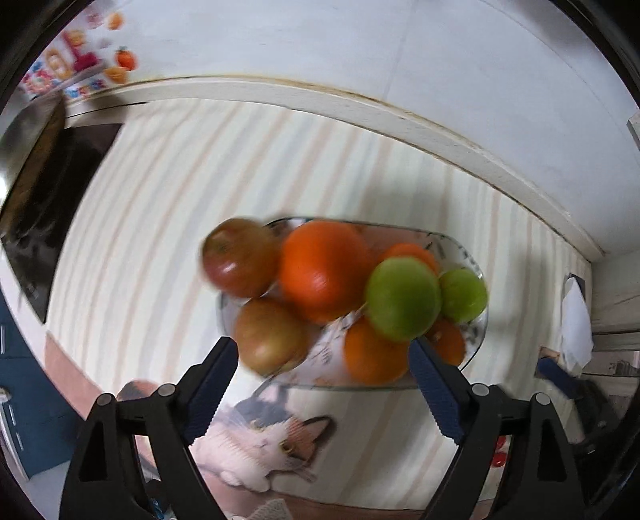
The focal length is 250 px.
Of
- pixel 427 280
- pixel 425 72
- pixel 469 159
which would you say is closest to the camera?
pixel 427 280

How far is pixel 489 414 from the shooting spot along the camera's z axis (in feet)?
0.18

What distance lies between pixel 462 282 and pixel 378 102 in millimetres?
234

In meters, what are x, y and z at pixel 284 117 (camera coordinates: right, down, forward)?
(-0.051, -0.212, 0.285)

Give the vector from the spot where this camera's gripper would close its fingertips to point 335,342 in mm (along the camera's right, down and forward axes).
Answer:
(13, 33, 100)

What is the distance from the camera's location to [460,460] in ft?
0.14

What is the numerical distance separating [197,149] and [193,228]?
0.12 m

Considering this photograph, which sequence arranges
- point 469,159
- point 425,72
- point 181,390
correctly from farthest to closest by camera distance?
point 469,159 > point 425,72 > point 181,390

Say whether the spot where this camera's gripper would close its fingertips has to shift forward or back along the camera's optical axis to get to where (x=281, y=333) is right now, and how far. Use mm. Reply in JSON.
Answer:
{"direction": "forward", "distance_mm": 40}

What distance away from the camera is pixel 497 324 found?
0.814 feet

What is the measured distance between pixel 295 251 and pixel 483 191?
0.946 ft

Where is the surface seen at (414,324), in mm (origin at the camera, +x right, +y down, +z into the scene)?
(60, 34, 150)

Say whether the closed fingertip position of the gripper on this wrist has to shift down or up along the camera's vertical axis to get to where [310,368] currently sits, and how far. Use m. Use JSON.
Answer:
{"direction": "down", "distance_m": 0.056}

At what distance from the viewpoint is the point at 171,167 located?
10.44 inches

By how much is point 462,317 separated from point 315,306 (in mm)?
139

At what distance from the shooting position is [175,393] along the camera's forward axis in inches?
2.66

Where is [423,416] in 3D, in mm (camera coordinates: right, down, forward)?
(115, 163, 225)

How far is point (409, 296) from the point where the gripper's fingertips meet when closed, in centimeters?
6.1

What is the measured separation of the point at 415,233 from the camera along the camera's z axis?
234 mm

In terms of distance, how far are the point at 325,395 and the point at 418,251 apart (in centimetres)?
16.6

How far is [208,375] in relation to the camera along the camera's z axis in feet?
0.27

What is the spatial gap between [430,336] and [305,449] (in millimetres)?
176

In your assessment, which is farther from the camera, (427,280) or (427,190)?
(427,190)

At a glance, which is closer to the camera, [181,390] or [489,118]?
[181,390]

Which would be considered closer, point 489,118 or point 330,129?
point 489,118

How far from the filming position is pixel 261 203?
0.26m

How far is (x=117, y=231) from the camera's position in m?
0.25
